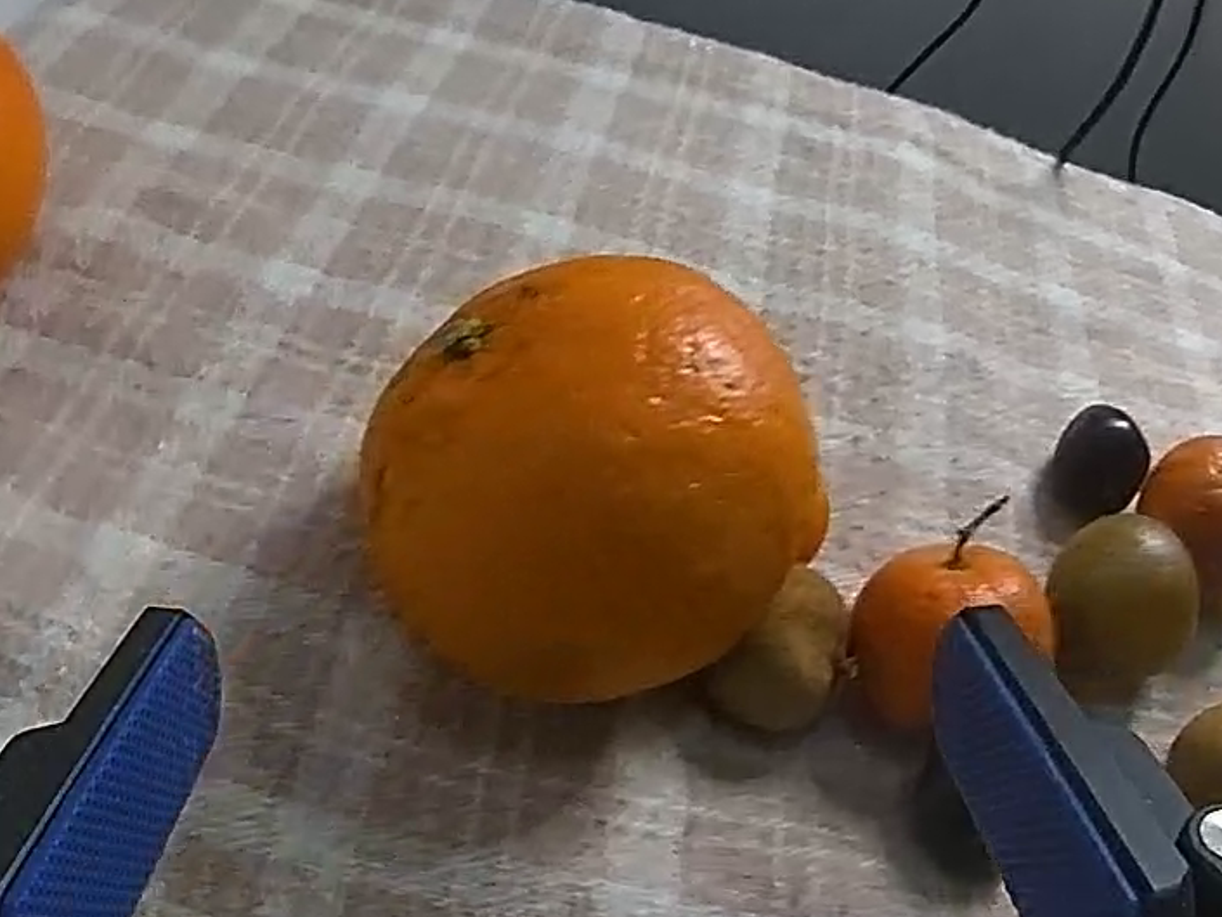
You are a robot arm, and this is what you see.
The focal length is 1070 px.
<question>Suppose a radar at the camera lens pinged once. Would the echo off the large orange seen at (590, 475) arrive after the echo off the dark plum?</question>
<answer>no</answer>
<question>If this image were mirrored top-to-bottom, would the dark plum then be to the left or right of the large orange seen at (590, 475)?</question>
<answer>right</answer>
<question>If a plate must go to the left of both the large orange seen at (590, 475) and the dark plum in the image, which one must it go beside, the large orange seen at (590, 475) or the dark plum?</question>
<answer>the large orange</answer>
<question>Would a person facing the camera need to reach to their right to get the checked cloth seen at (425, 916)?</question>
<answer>yes</answer>
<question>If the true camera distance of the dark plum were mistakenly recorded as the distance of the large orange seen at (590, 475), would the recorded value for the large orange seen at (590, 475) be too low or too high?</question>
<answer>too high</answer>
